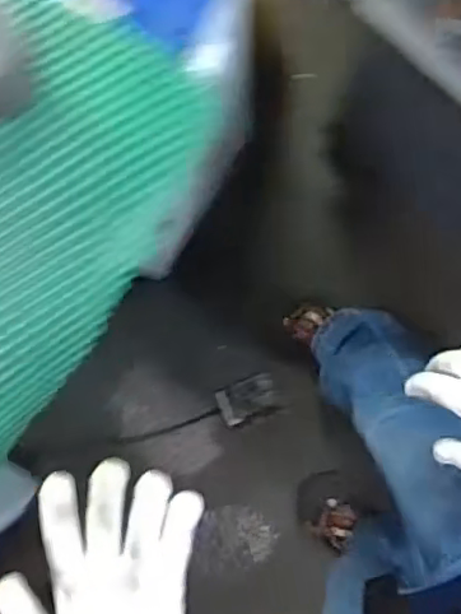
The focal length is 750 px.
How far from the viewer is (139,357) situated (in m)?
1.41

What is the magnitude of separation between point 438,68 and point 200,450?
91.7 centimetres

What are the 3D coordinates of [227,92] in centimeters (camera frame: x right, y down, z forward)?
(-0.6, -37.0, 133.0)

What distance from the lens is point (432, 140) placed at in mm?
1062

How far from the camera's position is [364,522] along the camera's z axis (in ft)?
4.35

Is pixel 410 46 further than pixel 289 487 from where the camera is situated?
No

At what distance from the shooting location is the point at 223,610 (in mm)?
1404

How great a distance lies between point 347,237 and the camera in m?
1.39

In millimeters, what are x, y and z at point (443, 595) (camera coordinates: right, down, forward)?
(148, 200, 513)

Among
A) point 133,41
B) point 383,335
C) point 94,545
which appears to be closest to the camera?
point 94,545

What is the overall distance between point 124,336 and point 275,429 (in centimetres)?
33.5

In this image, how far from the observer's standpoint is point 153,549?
512 mm

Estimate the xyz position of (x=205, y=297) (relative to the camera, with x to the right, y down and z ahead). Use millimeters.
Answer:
(-46, -17, 1401)

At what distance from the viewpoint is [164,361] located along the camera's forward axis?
4.627 ft

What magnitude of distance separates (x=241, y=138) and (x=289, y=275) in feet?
0.86

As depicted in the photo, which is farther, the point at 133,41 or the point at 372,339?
the point at 372,339

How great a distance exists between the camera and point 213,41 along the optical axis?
4.307 ft

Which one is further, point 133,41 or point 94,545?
point 133,41

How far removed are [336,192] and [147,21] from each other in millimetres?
763

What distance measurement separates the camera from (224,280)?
1.40 meters

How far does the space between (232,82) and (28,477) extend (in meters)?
0.79

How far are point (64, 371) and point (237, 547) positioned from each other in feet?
2.77

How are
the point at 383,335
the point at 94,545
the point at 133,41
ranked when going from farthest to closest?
1. the point at 383,335
2. the point at 133,41
3. the point at 94,545
